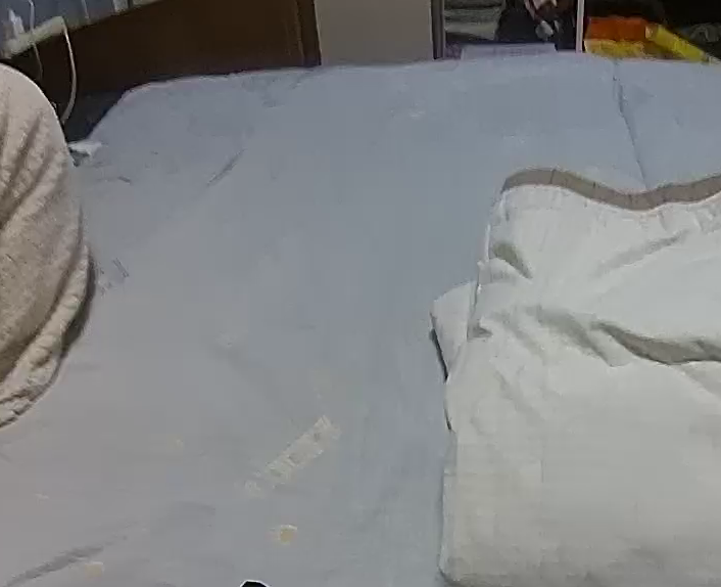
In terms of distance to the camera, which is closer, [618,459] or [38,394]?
[618,459]

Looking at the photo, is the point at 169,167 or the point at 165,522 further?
the point at 169,167

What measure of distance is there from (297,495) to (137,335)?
27.0 centimetres

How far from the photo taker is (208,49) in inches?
45.61

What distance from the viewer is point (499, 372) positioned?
27.6cm

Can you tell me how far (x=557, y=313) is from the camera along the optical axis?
285 millimetres

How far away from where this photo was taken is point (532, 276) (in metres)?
0.326

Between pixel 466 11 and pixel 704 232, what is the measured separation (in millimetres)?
1621

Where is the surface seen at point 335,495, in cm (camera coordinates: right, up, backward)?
(-1.7, -11.2, -34.4)

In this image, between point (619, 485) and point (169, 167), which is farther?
point (169, 167)

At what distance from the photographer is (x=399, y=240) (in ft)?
1.866

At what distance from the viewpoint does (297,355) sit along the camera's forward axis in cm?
46.3

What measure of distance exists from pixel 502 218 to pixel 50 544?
1.192 ft

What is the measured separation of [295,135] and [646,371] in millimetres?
680

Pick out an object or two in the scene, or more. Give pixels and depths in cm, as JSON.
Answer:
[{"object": "pale blue quilted bed", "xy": [296, 320], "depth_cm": 50.2}]

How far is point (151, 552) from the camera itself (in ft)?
1.106

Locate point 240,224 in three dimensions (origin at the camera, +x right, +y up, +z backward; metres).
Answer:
(-0.130, 0.075, -0.665)

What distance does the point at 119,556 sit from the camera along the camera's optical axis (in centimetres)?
34.0
